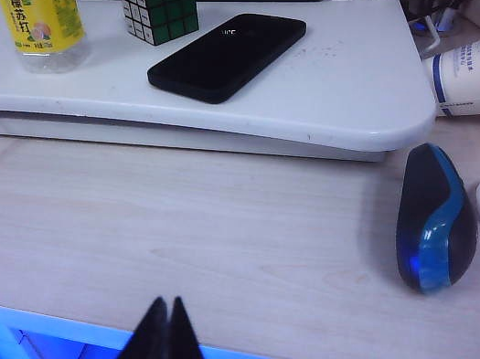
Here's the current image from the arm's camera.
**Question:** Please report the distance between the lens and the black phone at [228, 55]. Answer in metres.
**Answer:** 0.374 m

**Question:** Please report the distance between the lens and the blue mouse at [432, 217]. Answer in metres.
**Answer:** 0.224 m

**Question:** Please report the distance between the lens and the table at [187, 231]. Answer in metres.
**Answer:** 0.302 m

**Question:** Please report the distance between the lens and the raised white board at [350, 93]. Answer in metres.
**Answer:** 0.321 m

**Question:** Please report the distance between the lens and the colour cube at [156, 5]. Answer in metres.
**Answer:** 0.413 m

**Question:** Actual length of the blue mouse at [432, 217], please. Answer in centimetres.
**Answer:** 8.4 cm

